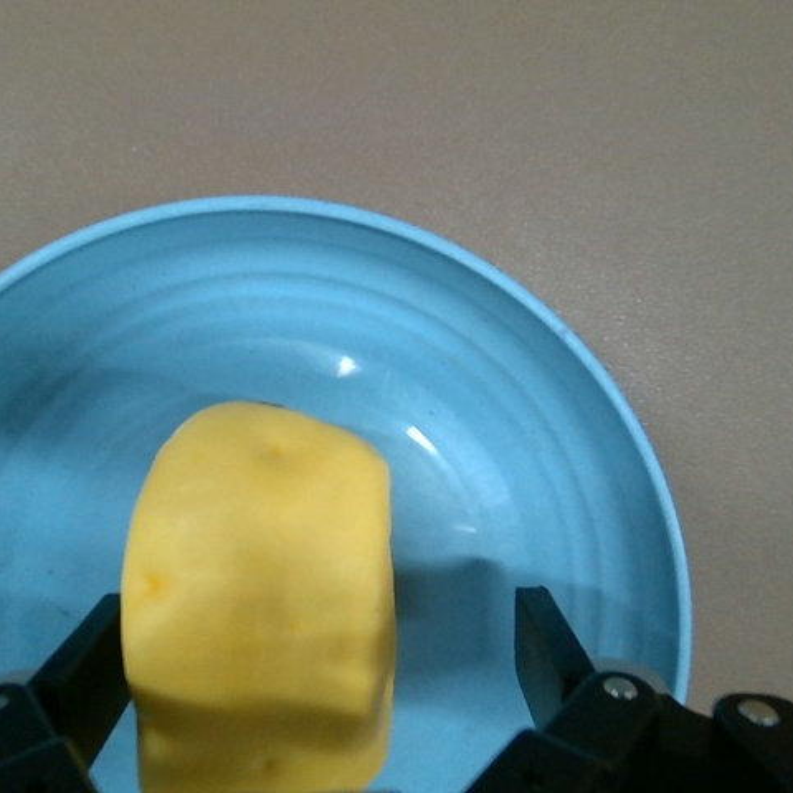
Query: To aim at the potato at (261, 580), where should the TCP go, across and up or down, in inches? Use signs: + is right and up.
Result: (-0.4, 1.3)
